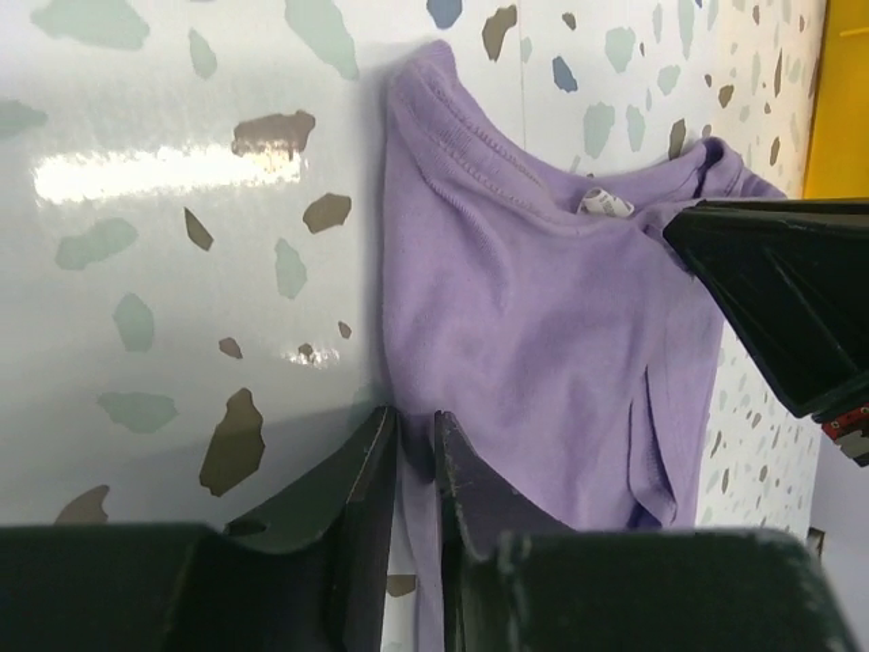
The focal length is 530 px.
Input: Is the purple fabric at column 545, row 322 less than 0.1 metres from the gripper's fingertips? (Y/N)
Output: Y.
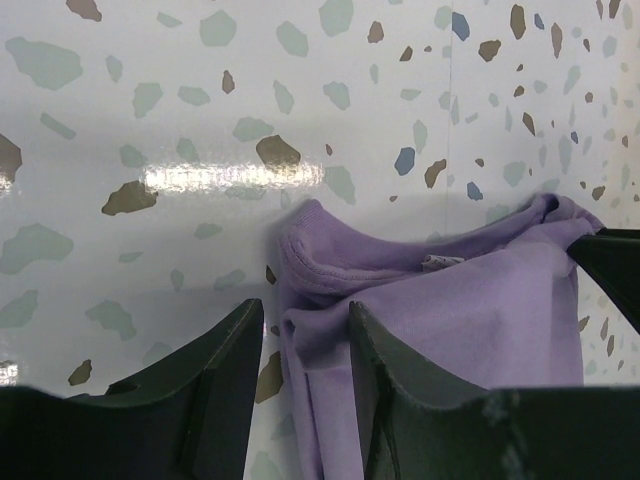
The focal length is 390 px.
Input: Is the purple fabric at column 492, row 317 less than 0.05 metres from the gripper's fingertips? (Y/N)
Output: N.
